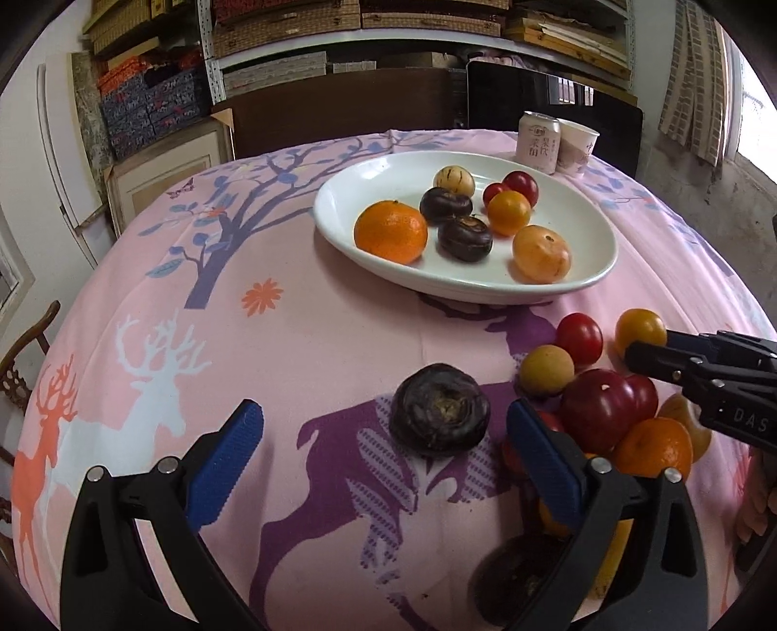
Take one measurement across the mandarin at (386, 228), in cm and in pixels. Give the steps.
True span ≈ 4.6 cm
Edge pixels: (358, 217), (426, 244)
Apparent span = √((426 − 358)² + (244 − 217)²) = 73 px
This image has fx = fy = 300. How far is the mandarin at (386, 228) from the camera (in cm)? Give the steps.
Distance from the camera = focal length × true span ÷ apparent span = 300 × 4.6 ÷ 73 = 18.9 cm
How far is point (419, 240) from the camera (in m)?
0.18
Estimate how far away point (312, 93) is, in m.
0.81
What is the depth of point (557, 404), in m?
0.13
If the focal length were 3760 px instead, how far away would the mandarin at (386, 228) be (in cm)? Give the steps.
Distance from the camera = focal length × true span ÷ apparent span = 3760 × 4.6 ÷ 73 = 236.9 cm
